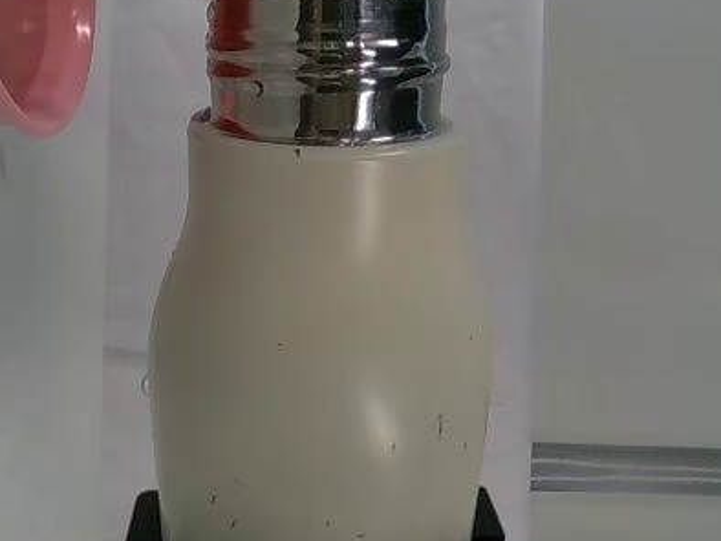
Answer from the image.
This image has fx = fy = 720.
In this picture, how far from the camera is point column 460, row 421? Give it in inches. 5.1 in.
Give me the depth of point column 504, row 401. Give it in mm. 538 mm.
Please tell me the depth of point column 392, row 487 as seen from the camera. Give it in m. 0.123 m.
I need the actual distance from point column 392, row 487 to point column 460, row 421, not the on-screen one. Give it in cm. 1.7 cm.
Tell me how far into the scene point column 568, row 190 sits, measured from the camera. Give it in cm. 75.4 cm.
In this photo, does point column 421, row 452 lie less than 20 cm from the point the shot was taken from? Yes.
